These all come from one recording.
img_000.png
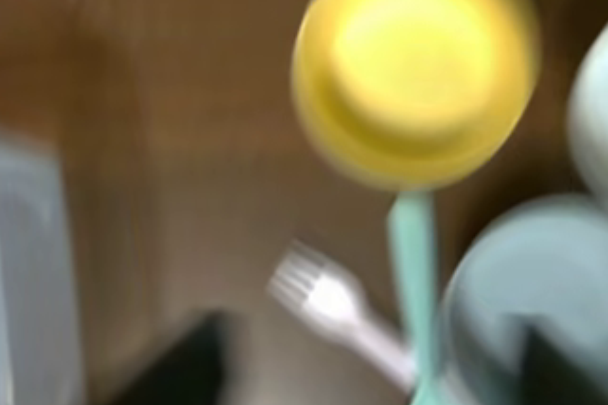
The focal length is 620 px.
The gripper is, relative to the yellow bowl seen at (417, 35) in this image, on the left.
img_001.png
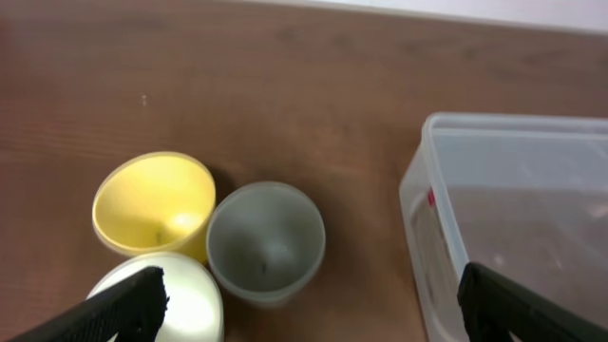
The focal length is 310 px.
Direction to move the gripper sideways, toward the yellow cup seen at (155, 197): left.
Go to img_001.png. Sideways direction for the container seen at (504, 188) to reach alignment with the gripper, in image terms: left.
